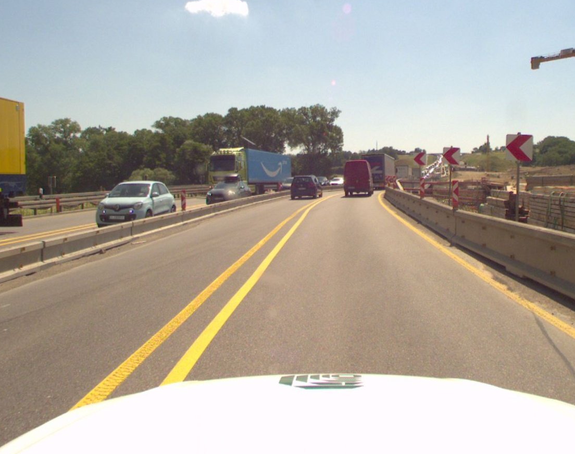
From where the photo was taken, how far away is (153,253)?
11162mm

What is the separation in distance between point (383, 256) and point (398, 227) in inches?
225

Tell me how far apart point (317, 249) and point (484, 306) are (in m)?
5.32

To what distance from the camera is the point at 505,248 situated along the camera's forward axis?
8801mm

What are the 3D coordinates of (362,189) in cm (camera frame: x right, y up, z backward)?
(550, 271, -3576)

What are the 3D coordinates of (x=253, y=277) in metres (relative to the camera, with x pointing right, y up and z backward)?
(-0.51, -0.79, -8.27)

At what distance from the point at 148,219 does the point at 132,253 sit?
18.6ft

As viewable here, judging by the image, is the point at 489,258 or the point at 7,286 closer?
the point at 7,286

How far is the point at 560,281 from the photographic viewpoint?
21.7 ft

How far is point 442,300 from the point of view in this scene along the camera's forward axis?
21.6ft

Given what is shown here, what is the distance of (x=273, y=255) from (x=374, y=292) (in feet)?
12.0

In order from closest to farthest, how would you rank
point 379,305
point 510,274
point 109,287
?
1. point 379,305
2. point 109,287
3. point 510,274

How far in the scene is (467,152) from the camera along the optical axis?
14572 mm

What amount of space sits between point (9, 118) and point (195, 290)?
1127 cm

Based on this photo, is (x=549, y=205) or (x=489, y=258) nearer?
(x=489, y=258)

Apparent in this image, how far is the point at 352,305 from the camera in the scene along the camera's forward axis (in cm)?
640

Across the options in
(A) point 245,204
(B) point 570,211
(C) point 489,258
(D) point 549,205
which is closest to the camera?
(C) point 489,258

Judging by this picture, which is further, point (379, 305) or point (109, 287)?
point (109, 287)

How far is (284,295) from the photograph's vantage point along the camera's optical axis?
6.98 metres

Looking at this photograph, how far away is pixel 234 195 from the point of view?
2838cm

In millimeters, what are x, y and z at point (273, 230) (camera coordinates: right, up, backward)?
(-371, -67, -15428)

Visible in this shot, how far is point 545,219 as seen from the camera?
47.4 feet

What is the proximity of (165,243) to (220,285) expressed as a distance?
5.56 metres
